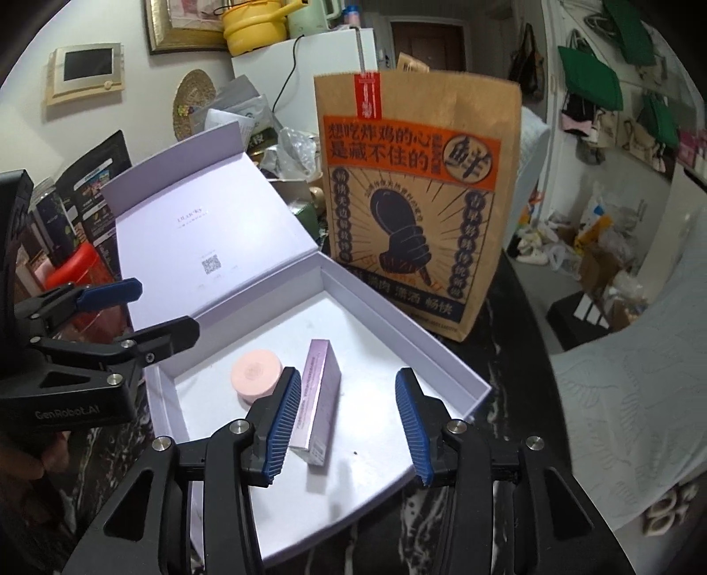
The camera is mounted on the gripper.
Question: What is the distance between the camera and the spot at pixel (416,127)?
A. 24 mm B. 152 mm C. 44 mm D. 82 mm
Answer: B. 152 mm

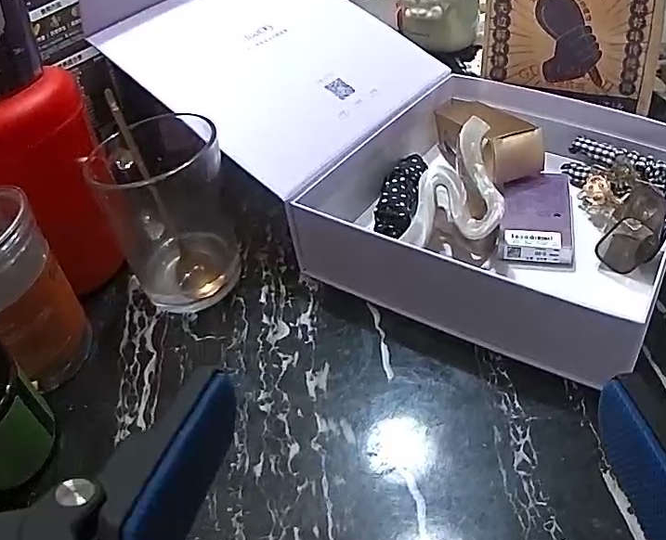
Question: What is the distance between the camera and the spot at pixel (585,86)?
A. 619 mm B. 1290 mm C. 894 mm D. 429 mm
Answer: D. 429 mm

